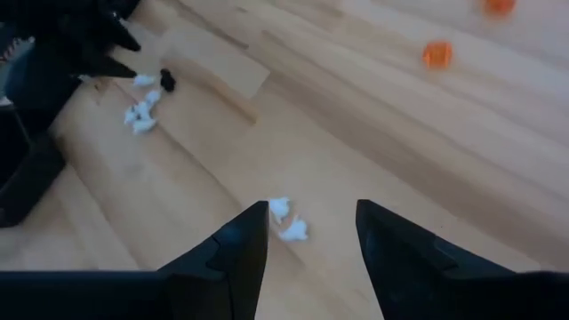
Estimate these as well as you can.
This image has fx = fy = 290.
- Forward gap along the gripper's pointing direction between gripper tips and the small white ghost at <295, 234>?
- 12.6 cm.
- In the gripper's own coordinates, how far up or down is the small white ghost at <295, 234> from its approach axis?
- 9.7 cm down.
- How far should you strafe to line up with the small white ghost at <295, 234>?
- 0.3 cm left.
